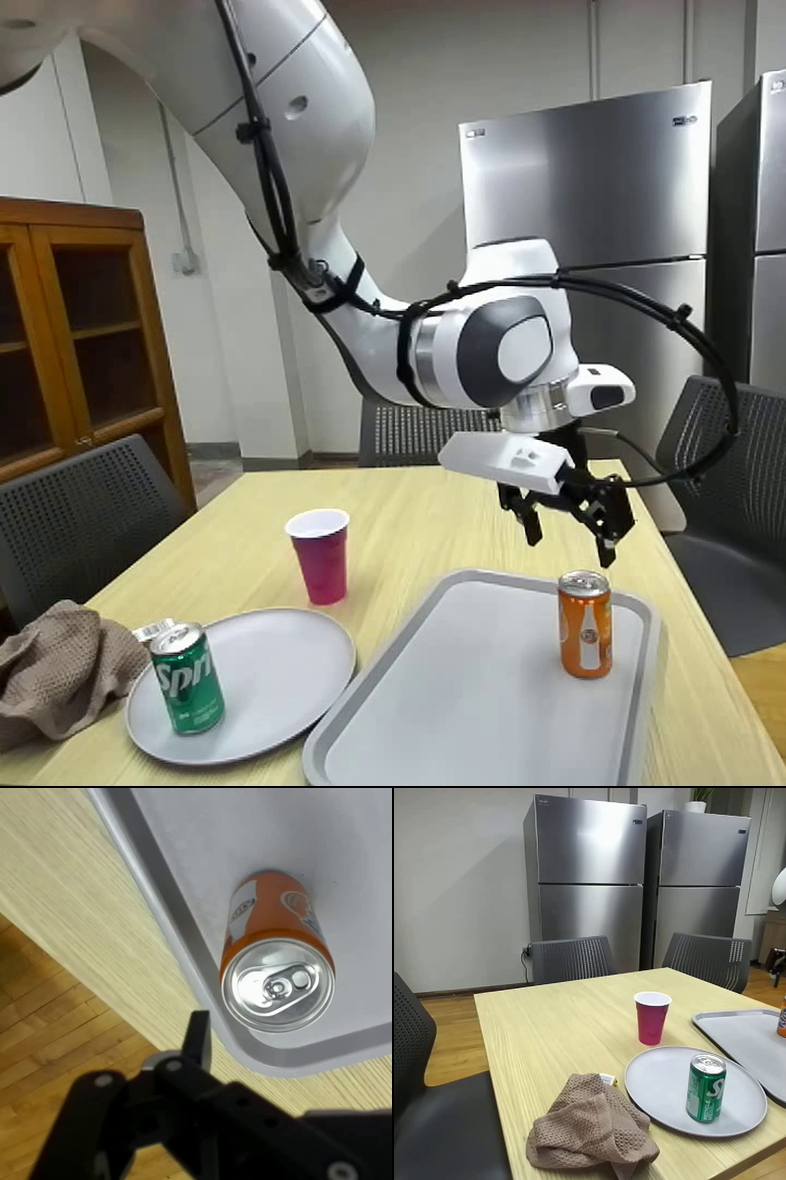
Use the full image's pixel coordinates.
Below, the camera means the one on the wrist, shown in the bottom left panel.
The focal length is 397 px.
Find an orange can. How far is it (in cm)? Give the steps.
Pixel: (277, 952)
Opposite edges: (222, 951), (329, 951)
Apparent size = 329 - 222 = 107 px
Real size ≈ 5.0 cm
Depth = focal length × real size / apparent size = 397 × 5.0 / 107 = 18.6 cm
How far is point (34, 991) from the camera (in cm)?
118.3
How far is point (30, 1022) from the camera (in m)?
1.24
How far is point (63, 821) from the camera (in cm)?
25.3
